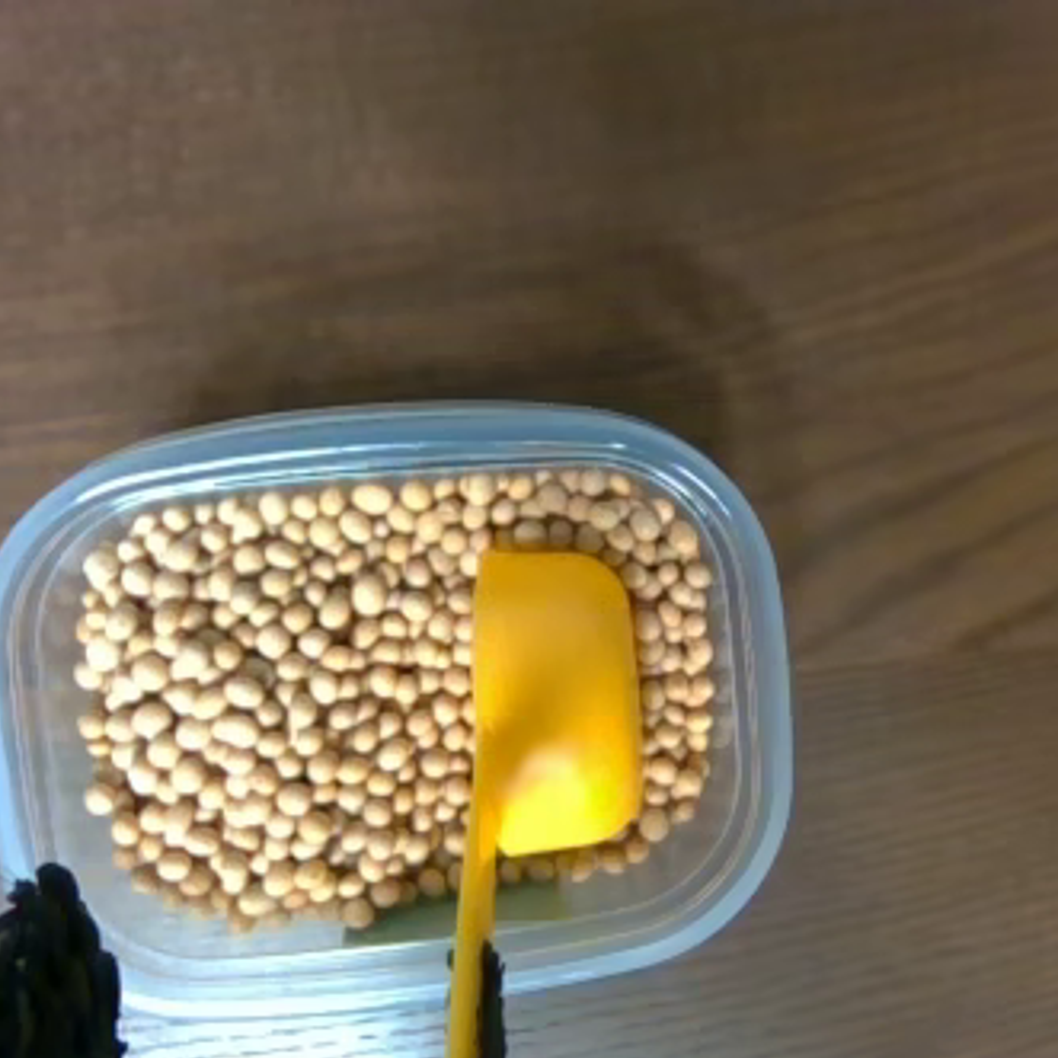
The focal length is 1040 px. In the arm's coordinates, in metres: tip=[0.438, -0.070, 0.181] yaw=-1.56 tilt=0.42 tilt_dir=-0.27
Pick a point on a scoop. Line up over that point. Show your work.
Scoop: at (551, 640)
Going straight down, the gripper lands at: (519, 732)
Offset right in the picture ≈ 0.006 m
Offset up in the picture ≈ 0.018 m
Picture right, in the arm's axes = (cos(yaw), sin(yaw)) = (cos(-1.56), sin(-1.56)) = (0.011, -1.000)
Picture up, in the arm's axes = (-sin(yaw), cos(yaw)) = (1.000, 0.011)
Move = offset right × picture right + offset up × picture up = 0.006 × (0.011, -1.000) + 0.018 × (1.000, 0.011) = (0.018, -0.006) m
Goal = tip + move = (0.438, -0.070) + (0.018, -0.006) = (0.456, -0.076) m
Length of the move = √(0.018² + (-0.006)²) = 0.019 m
Already lined up (within 0.02 m)? 0.019 < 0.02, so yes
